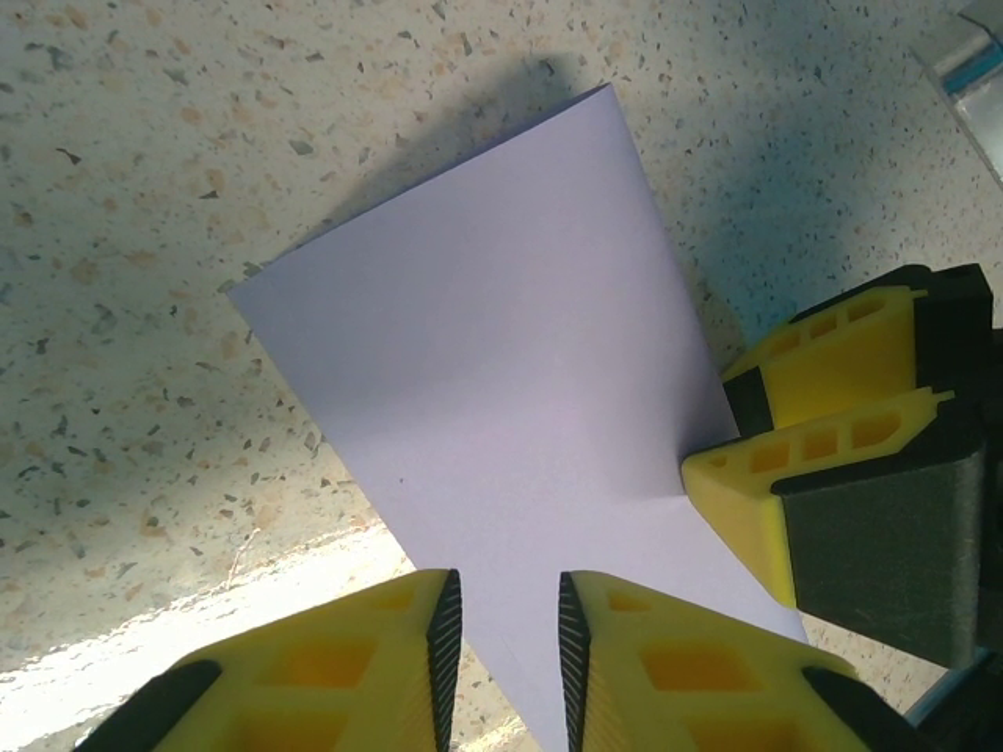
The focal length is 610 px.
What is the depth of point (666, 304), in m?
0.16
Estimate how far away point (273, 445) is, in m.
0.12
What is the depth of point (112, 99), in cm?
10.3
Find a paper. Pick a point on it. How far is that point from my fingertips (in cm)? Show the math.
Where the fingertips would meet: at (509, 599), depth ≈ 9.3 cm
Paper: at (489, 340), depth ≈ 14.2 cm
Forward = object depth − fingertip depth = 14.2 − 9.3 = 4.9 cm
Right of the fingertips ≈ -0.4 cm
Down from the fingertips ≈ -4.2 cm
Distance = √(forward² + right² + down²) = √(4.9² + (-0.4)² + (-4.2)²) = 6.5 cm
